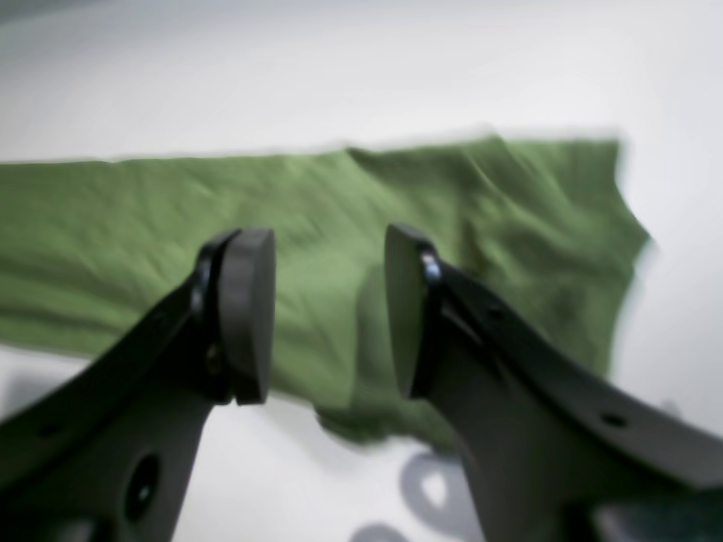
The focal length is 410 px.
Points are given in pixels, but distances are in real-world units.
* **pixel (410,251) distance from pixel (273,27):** 14 inches
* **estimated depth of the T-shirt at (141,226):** 13 inches
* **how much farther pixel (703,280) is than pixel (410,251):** 5 inches
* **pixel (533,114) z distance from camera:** 11 inches
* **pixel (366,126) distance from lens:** 12 inches
